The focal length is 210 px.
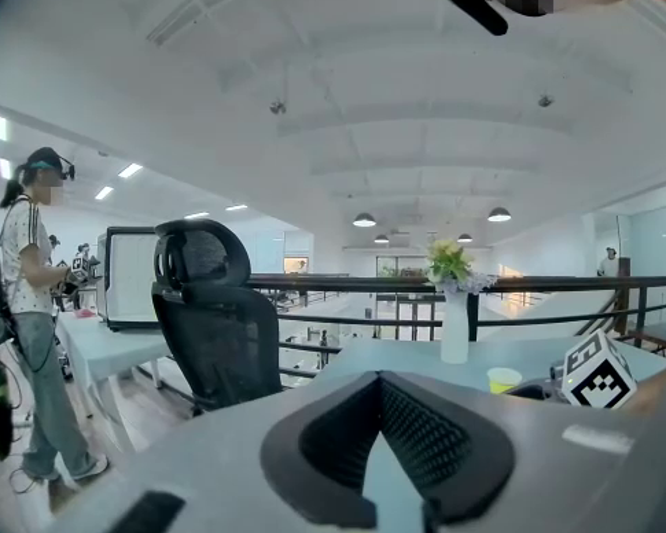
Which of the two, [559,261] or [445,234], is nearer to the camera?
[559,261]

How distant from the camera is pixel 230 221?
5.52 meters

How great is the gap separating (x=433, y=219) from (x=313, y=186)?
3.49 meters

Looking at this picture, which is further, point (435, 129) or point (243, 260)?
point (435, 129)

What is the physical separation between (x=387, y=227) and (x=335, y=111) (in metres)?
3.79

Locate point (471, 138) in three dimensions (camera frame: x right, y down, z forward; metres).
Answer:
(2.457, -2.459, 2.971)

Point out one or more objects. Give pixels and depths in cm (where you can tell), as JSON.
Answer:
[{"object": "black office chair", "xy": [210, 322], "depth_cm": 48.3}, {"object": "person", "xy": [32, 309]}, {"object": "yellow cup", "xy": [506, 377], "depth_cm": 30.9}]

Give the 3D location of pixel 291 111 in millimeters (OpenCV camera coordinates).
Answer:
(-768, -2530, 3047)

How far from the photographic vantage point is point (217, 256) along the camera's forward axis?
19.03 inches

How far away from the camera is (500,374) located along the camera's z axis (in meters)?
0.32

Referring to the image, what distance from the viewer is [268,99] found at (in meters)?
2.72

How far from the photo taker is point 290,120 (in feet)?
10.67

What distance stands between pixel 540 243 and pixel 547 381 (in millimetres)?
5281

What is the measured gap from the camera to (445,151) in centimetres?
356.6

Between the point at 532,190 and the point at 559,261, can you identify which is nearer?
the point at 559,261

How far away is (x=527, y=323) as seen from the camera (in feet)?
2.67

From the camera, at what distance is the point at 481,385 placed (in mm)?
408

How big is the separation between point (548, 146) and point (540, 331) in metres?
3.59
